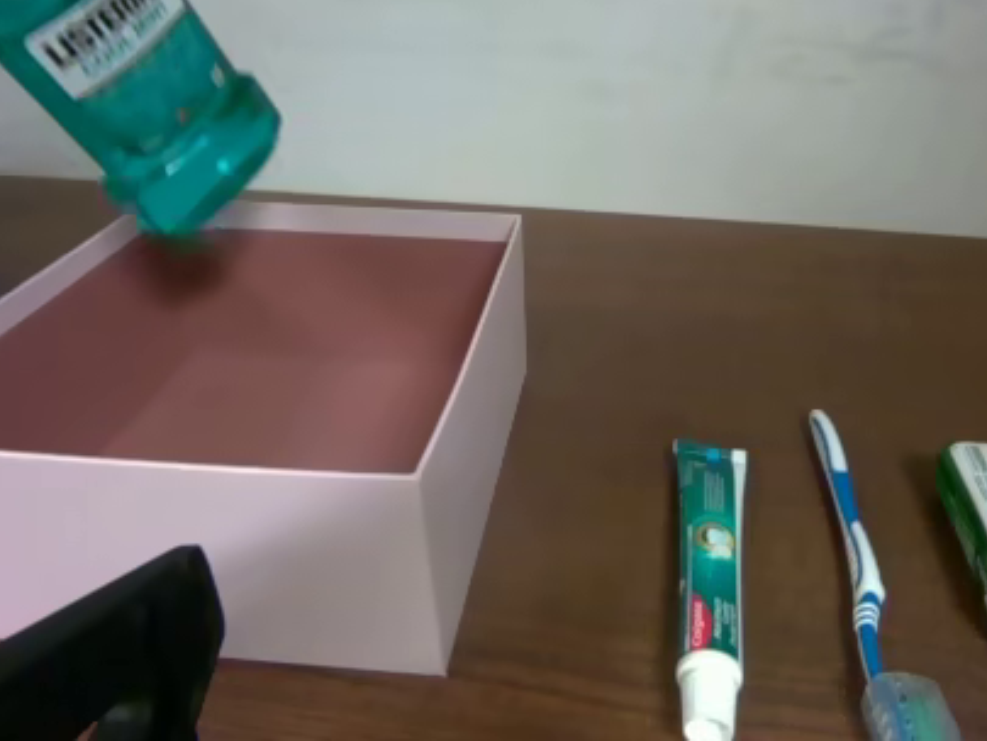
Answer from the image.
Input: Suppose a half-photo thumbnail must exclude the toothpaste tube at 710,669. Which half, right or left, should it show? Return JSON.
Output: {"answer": "left"}
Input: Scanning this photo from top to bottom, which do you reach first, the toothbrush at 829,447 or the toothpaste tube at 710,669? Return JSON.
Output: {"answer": "the toothbrush"}
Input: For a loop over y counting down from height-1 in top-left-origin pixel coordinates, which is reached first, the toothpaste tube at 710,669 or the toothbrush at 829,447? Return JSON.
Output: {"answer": "the toothpaste tube"}
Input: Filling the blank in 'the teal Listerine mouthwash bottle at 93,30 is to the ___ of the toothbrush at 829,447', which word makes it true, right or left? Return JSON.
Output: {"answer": "left"}
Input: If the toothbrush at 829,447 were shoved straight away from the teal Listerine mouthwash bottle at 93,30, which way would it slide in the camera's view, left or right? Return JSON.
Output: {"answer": "right"}
